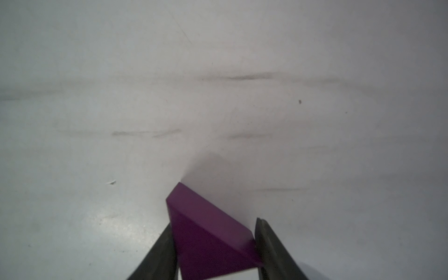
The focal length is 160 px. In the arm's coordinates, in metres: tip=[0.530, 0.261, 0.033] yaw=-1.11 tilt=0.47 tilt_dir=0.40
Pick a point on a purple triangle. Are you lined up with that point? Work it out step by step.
Purple triangle: at (206, 240)
Going straight down, the gripper lands at: (221, 229)
Gap right in the picture ≈ -0.009 m
Gap up in the picture ≈ 0.005 m, ignoring height (the point only appears below the landing spot because of the viewpoint)
Picture right, in the arm's axes = (cos(yaw), sin(yaw)) = (cos(-1.11), sin(-1.11)) = (0.445, -0.896)
Picture up, in the arm's axes = (-sin(yaw), cos(yaw)) = (0.896, 0.445)
Move = gap right × picture right + gap up × picture up = -0.009 × (0.445, -0.896) + 0.005 × (0.896, 0.445) = (0.000, 0.010) m
New position = tip + move = (0.530, 0.261) + (0.000, 0.010) = (0.530, 0.271) m
Distance to move = √(0.000² + 0.010²) = 0.010 m
Lined up (within 0.02 m)? 0.010 < 0.02, so yes
